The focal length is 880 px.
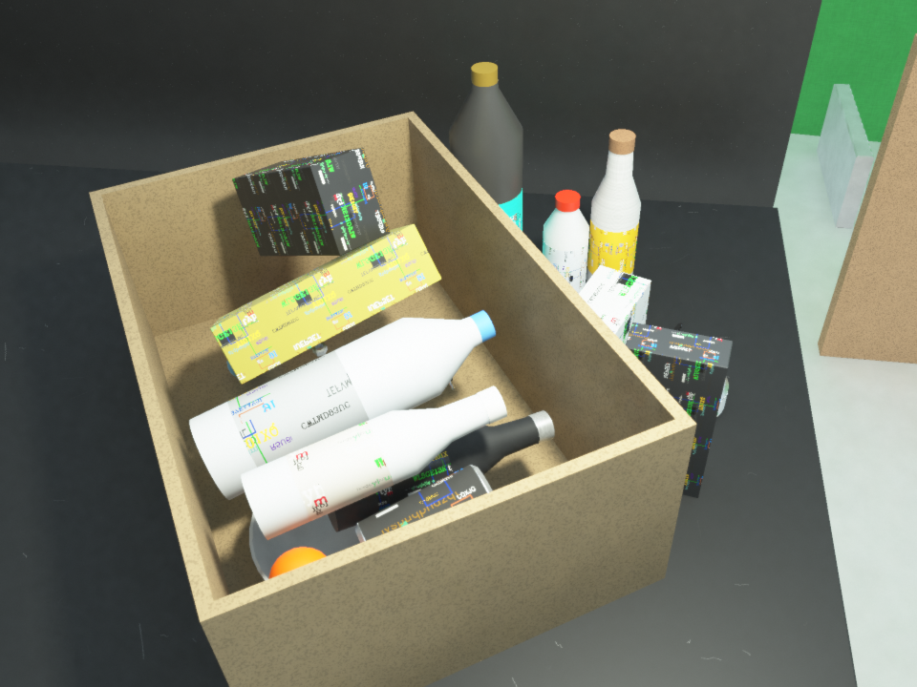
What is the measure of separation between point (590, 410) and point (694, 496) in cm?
16.2

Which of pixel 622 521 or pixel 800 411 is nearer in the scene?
pixel 622 521

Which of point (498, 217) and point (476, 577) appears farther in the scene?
point (498, 217)

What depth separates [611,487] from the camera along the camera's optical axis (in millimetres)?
703

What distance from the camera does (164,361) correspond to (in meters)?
1.10

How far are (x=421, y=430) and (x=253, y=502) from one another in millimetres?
150

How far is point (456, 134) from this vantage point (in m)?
1.02

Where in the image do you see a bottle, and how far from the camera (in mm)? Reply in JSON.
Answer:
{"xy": [567, 239], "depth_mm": 1083}

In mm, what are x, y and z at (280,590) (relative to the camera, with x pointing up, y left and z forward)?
(-170, 123, 603)

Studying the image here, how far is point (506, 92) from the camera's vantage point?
52.86 inches

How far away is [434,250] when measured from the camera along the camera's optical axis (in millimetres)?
1174

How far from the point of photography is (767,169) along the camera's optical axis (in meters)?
1.35

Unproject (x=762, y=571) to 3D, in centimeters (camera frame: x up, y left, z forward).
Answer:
(-22.1, -29.5, 84.8)

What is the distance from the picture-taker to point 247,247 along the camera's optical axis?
1.12 meters

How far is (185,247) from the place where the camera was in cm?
108.0

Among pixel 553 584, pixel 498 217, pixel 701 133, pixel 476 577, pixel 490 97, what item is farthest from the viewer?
pixel 701 133

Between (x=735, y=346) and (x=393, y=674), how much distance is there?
0.59 meters

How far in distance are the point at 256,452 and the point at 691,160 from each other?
2.844 ft
